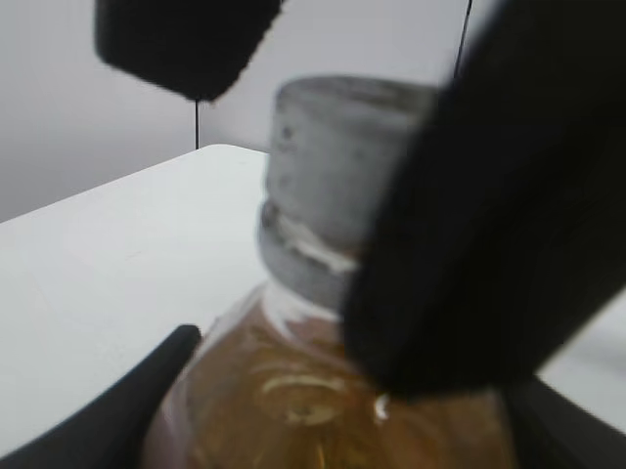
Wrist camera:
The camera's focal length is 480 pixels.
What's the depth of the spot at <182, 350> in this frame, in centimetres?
It's roughly 10.4cm from the lens.
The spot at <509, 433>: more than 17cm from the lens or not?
No
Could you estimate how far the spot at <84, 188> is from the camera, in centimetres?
Roughly 63.4cm from the viewpoint.
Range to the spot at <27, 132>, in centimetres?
About 54.7cm.
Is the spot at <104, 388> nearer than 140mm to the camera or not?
No
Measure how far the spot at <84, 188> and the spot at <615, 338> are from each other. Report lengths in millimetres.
It's about 605mm.
